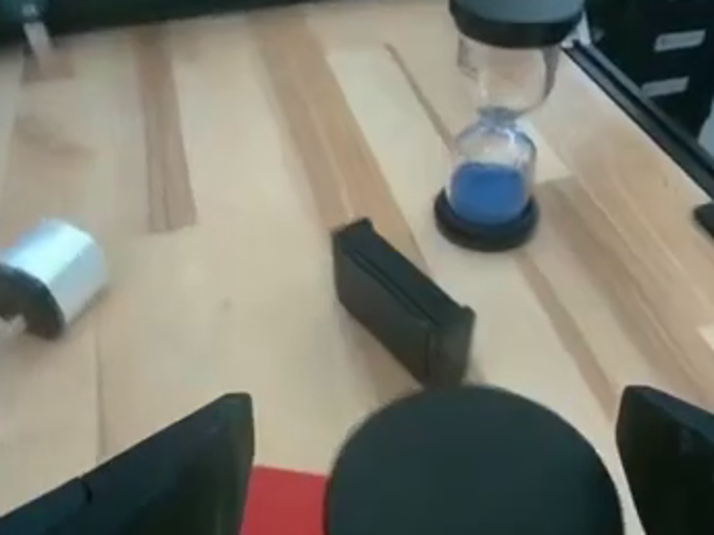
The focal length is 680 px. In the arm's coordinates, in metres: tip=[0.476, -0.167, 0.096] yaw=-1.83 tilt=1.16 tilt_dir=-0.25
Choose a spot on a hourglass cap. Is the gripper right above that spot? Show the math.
Hourglass cap: at (473, 496)
Spot straight below the gripper: (445, 421)
Gap right in the picture: about 0.003 m
Gap up in the picture: about -0.015 m
Picture right, in the arm's axes = (cos(yaw), sin(yaw)) = (cos(-1.83), sin(-1.83)) = (-0.256, -0.967)
Picture up, in the arm's axes = (-sin(yaw), cos(yaw)) = (0.967, -0.256)
Move = gap right * picture right + gap up * picture up = 0.003 * (-0.256, -0.967) + (-0.015) * (0.967, -0.256) = (-0.015, 0.001) m
Goal = tip + move = (0.476, -0.167) + (-0.015, 0.001) = (0.461, -0.166) m
Distance to move = sqrt((-0.015)^2 + 0.001^2) = 0.015 m
Lined up (within 0.02 m)? 0.015 < 0.02, so yes
